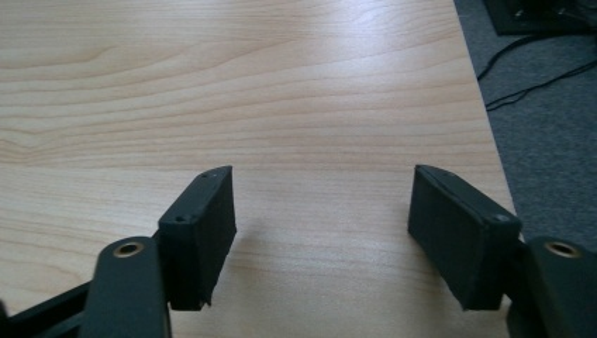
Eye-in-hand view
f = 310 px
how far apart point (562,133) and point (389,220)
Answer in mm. approximately 1102 mm
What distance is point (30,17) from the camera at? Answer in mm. approximately 212 mm
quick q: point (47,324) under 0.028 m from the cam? no
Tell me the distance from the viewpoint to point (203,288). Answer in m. approximately 0.070 m
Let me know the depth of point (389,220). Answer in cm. approximately 10.8 cm
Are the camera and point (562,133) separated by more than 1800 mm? no
